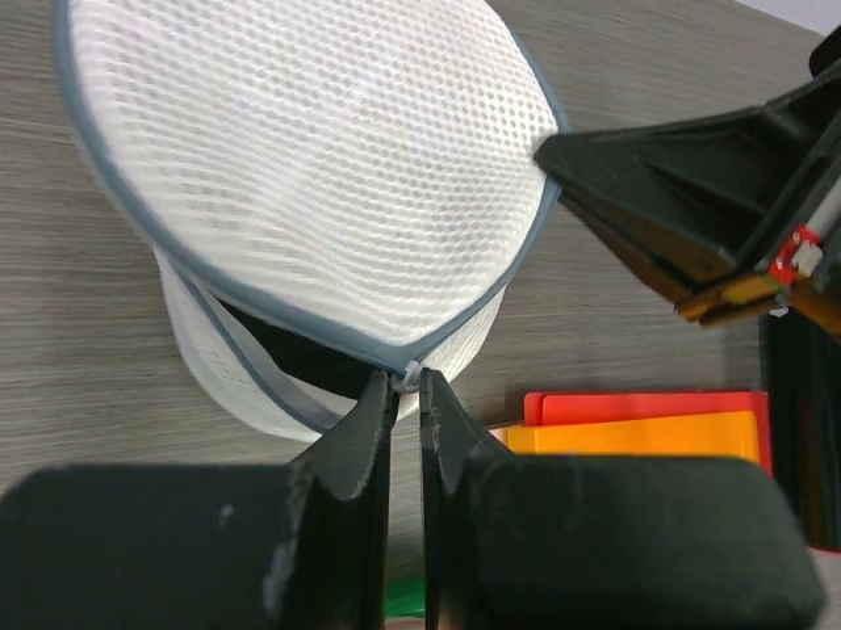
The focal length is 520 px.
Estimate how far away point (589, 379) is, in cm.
36.2
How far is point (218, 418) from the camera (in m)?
0.259
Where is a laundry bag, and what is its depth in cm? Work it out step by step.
Position in the image: (329, 180)
Edge pixels: (130, 220), (544, 220)
Size in pixels = 544 - 130 = 414 px
Actual size ≈ 12.9 cm
Depth = focal length × actual size / size in pixels = 520 × 12.9 / 414 = 16.2 cm
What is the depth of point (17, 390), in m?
0.225
